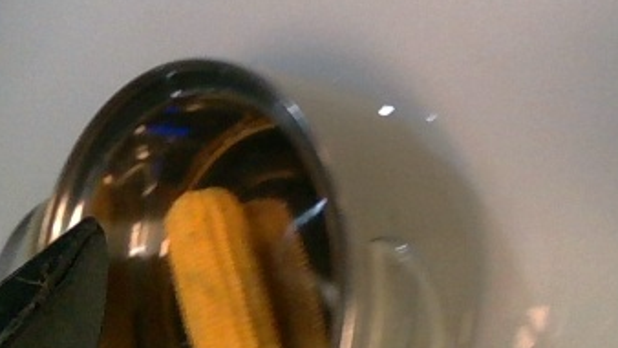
How far must you still advance to be level with the pot at [383, 240]?
20.2 cm
